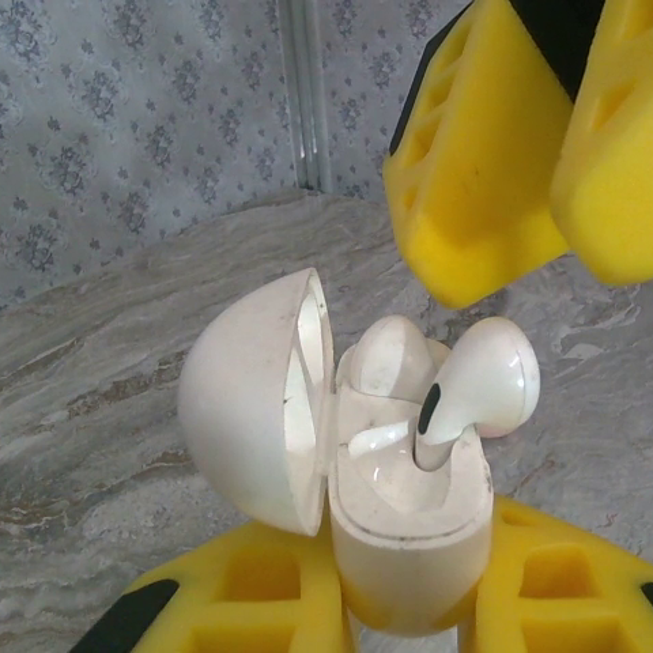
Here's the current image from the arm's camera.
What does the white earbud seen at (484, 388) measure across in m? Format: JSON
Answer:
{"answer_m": 0.017}
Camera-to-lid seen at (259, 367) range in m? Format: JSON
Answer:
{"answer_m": 0.060}
